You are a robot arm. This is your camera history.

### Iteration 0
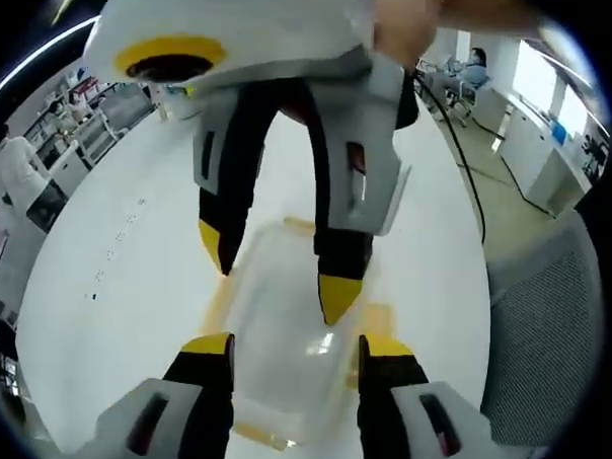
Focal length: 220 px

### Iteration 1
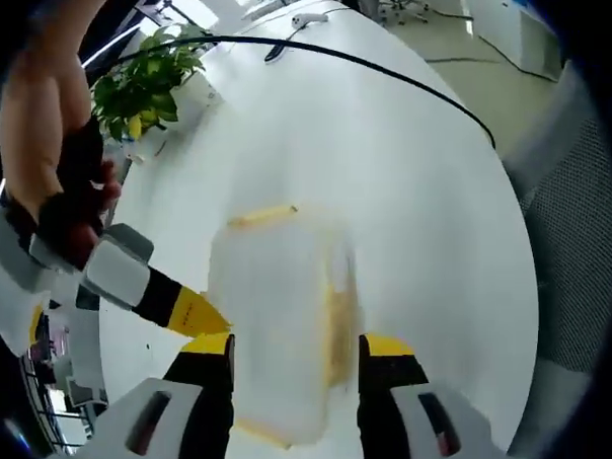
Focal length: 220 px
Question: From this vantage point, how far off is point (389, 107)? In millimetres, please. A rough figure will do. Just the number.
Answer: 229

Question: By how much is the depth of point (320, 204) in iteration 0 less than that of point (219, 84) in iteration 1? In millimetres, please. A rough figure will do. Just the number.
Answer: 447

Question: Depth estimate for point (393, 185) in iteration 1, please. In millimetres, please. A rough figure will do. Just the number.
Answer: 198

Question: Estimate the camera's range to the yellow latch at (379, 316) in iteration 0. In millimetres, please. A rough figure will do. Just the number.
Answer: 205

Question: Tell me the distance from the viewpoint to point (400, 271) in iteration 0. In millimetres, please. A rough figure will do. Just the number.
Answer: 234

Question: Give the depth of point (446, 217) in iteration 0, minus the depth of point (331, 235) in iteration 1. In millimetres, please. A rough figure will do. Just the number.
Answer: 67

